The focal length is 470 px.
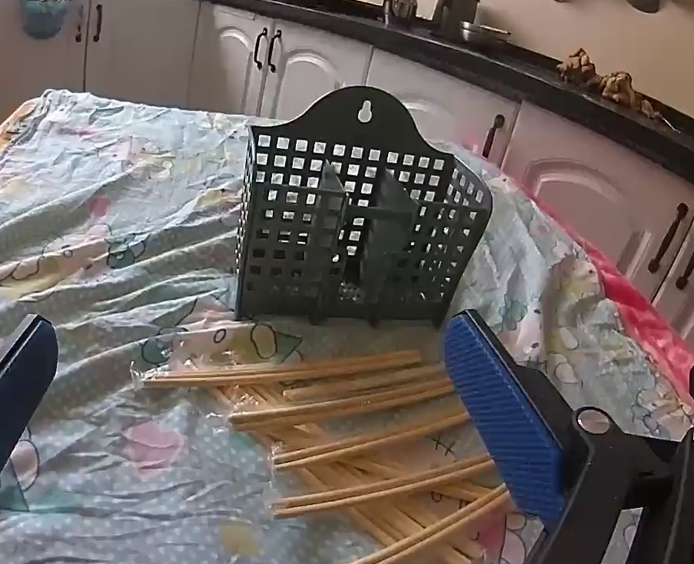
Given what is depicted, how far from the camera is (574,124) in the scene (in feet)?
2.42

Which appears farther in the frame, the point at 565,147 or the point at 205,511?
the point at 565,147

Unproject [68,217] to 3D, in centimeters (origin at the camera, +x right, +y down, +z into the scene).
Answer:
(-24.3, -5.1, 36.2)

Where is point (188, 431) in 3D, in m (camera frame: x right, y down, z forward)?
(-0.083, 0.086, 0.245)

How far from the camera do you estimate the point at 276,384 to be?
0.29m

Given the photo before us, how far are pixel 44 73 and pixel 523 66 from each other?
1408 mm

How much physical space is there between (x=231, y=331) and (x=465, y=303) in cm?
21.6

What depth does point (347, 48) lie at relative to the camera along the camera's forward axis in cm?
104.3

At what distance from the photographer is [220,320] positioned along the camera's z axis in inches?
13.02

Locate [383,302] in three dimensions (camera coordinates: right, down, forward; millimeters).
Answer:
(29, 16, 368)

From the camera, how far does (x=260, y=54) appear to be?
1.27 meters

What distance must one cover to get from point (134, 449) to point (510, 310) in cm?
34.3

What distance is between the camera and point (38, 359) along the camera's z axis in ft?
0.29

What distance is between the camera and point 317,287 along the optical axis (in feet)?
1.13

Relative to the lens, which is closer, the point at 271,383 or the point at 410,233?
the point at 271,383

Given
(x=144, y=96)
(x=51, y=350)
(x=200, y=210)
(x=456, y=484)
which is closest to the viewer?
(x=51, y=350)

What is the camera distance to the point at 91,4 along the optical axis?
1131mm

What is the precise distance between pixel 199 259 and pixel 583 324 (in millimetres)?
382

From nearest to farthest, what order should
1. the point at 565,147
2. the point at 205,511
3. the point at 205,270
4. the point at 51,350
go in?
the point at 51,350, the point at 205,511, the point at 205,270, the point at 565,147

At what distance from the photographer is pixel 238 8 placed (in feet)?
4.19

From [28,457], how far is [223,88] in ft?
4.85

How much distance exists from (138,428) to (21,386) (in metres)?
0.17

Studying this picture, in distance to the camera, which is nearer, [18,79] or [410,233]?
[410,233]
